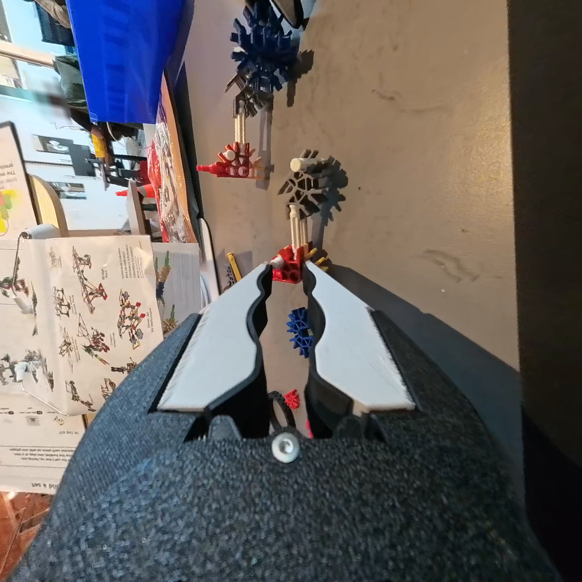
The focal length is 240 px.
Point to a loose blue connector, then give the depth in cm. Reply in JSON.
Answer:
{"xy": [300, 330], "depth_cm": 18.2}

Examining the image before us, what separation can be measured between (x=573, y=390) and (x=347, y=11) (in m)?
0.176

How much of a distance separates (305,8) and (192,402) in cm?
20.3

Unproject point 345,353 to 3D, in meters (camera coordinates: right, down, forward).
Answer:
(0.017, 0.020, 0.078)

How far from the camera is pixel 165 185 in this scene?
1.488 feet

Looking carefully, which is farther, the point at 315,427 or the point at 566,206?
the point at 315,427

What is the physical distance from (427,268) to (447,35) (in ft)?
0.275

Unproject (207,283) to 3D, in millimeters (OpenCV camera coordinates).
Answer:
(-124, -11, 364)

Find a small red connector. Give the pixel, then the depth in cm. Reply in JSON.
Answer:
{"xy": [291, 400], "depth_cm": 21.5}

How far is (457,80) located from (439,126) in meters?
0.014

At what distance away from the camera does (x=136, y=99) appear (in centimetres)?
39.6

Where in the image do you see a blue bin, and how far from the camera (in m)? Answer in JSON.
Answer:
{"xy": [126, 56], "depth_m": 0.314}

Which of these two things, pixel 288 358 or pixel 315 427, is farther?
pixel 288 358

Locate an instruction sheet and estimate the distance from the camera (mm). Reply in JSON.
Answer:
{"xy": [78, 315], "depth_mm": 226}

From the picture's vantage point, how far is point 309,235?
0.165 meters

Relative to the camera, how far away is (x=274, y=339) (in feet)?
0.754

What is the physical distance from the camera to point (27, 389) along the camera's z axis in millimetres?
293

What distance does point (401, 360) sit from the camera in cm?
7.5

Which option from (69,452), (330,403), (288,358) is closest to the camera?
(330,403)

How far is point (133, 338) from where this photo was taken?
0.216 metres

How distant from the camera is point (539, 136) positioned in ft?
0.240
